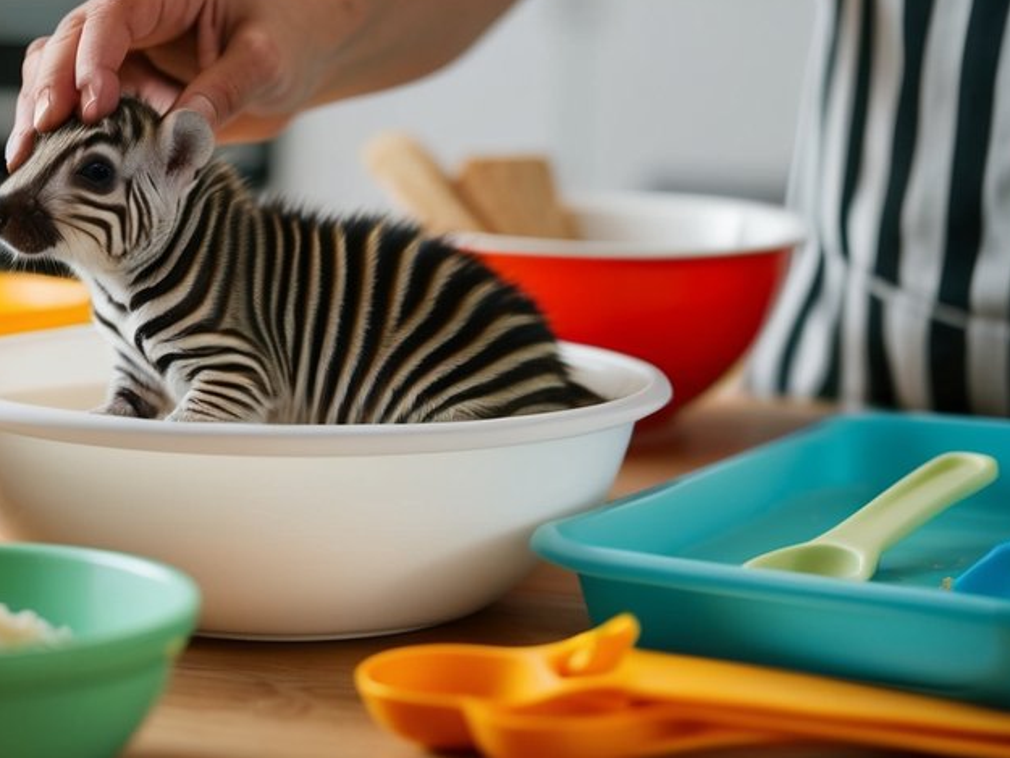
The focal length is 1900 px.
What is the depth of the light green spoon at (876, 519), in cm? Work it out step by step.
Opposite edges: (786, 572), (994, 459)
Physical size across the line of sight ~ 10.8 cm
Size in the image = sqrt((994 - 786)**2 + (572 - 459)**2) = 237 px
Distance = focal length * physical size / size in the image = 1900 * 10.8 / 237 = 86.6 cm
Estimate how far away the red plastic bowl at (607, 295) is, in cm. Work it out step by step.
Opposite edges: (455, 239), (799, 239)
Physical size across the line of sight ~ 21.6 cm
Size in the image = 799 - 455 = 344 px
Distance = focal length * physical size / size in the image = 1900 * 21.6 / 344 = 119.3 cm
